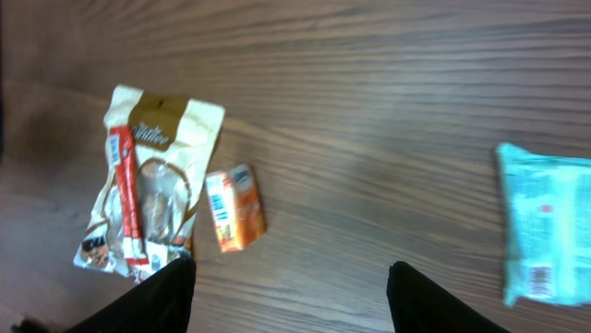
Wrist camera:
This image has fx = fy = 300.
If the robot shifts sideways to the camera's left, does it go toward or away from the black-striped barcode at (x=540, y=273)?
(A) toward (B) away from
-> B
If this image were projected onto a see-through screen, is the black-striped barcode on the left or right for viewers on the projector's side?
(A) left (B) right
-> B
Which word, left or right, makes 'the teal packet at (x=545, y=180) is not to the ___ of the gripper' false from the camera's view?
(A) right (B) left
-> A
